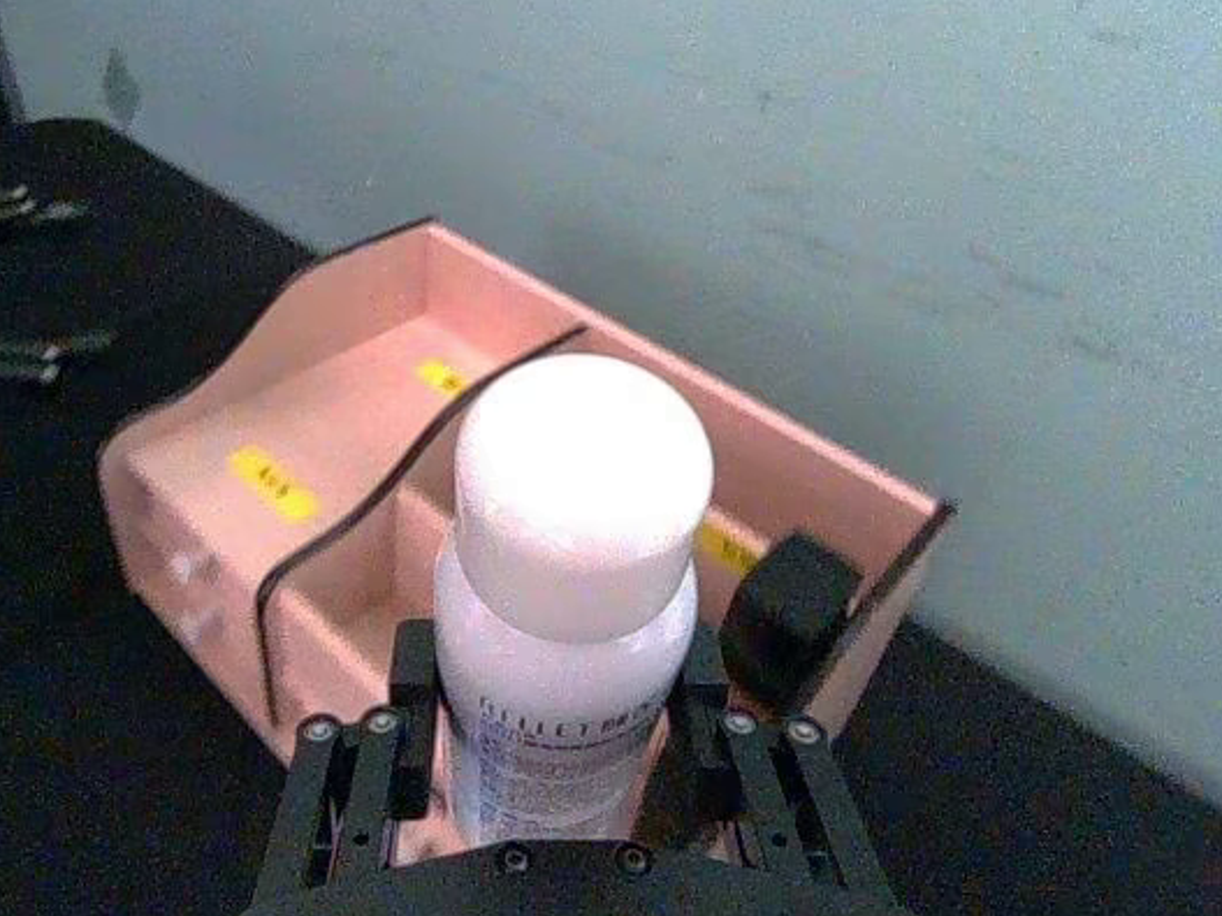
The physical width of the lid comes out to 32 mm.
